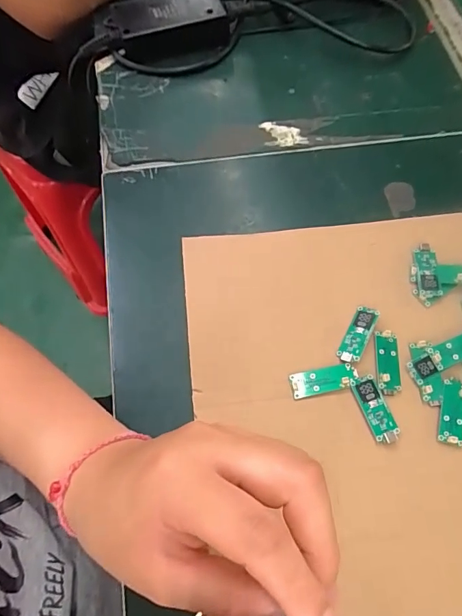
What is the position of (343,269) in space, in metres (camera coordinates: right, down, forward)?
(0.105, -0.032, 0.357)

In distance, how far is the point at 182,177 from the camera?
1.368 feet

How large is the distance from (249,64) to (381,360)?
14.61 inches

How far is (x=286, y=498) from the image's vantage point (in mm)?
136

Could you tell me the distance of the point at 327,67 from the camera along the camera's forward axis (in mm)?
471

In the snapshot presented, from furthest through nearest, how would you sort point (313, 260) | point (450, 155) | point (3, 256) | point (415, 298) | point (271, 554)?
point (3, 256)
point (450, 155)
point (313, 260)
point (415, 298)
point (271, 554)

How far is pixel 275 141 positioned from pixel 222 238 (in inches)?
5.11

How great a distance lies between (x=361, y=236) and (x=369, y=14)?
0.330m

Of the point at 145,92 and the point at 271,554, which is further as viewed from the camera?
the point at 145,92

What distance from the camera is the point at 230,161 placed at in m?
0.420

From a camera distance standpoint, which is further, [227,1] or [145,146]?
[227,1]

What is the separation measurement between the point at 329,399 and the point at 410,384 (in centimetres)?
6.4

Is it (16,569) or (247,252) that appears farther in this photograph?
(247,252)

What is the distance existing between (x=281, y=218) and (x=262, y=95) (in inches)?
6.55

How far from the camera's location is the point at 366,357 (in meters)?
0.306

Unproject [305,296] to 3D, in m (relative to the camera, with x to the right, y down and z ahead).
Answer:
(0.073, -0.008, 0.367)

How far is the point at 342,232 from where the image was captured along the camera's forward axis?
371 millimetres

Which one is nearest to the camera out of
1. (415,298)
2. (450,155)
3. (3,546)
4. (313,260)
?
(3,546)

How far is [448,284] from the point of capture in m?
0.330

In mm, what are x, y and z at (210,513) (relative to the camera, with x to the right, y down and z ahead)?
(-4, 67, 130)

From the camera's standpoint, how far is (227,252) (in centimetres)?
37.5

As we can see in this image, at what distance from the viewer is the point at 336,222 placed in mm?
375

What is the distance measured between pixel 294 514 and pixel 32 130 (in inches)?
30.93
